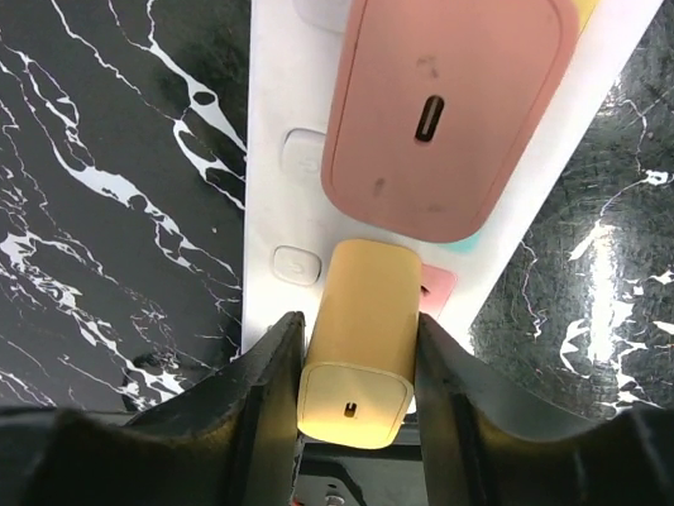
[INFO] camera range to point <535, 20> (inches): 2.9
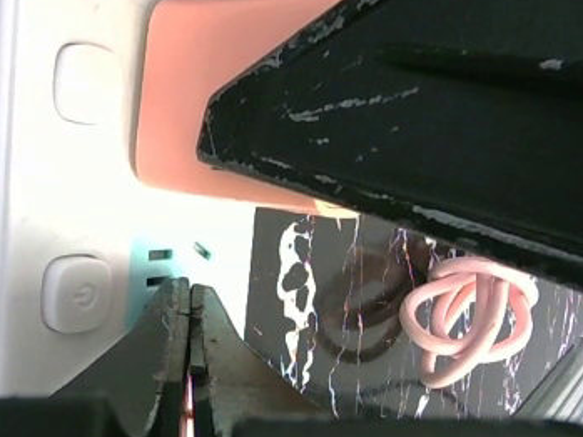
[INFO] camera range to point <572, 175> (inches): 3.2
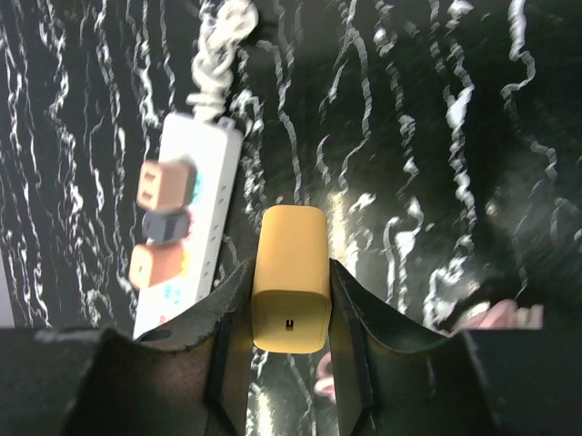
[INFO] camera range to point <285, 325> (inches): 5.0
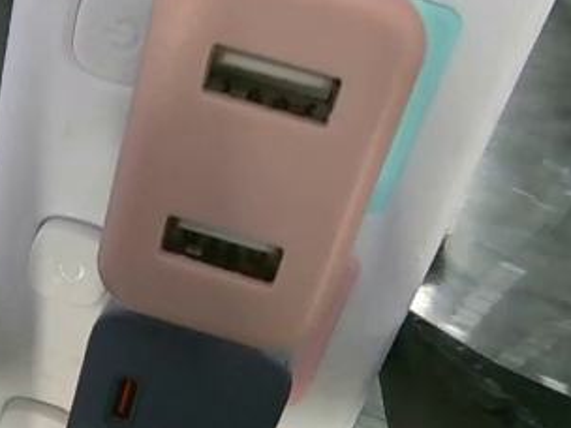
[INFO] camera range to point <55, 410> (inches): 5.2
